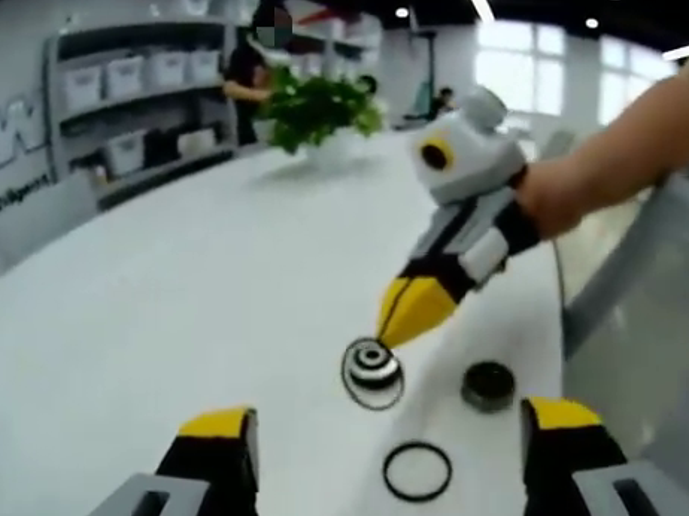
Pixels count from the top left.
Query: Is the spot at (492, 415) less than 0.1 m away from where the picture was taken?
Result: no
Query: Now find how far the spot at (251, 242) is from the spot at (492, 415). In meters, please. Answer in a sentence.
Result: The actual distance between the spot at (492, 415) and the spot at (251, 242) is close to 0.43 m.
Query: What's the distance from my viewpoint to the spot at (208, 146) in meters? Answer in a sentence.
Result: From where the picture was taken, the spot at (208, 146) is about 2.38 m away.
